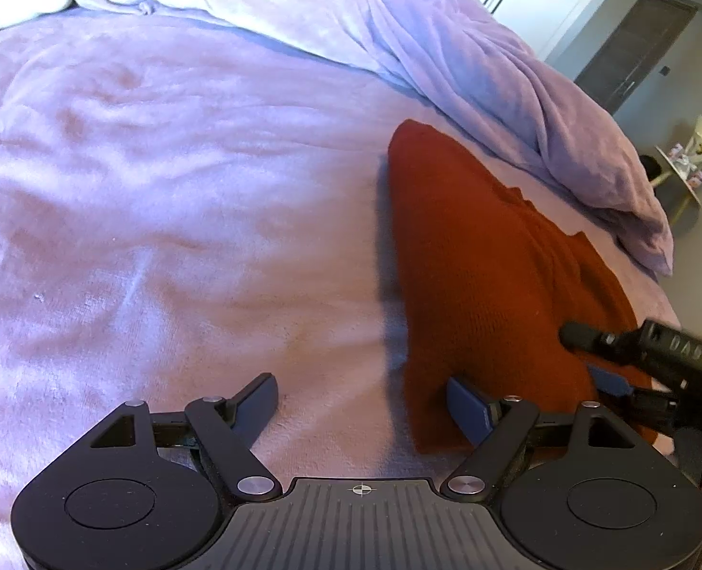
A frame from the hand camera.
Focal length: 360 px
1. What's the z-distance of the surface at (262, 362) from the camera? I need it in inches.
6.7
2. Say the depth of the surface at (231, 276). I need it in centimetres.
19.3
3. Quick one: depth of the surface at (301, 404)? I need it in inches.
6.5
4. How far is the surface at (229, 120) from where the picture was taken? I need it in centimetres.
27.8
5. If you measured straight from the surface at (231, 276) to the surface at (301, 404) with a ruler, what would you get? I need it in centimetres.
8.1
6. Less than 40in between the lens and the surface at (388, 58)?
Yes
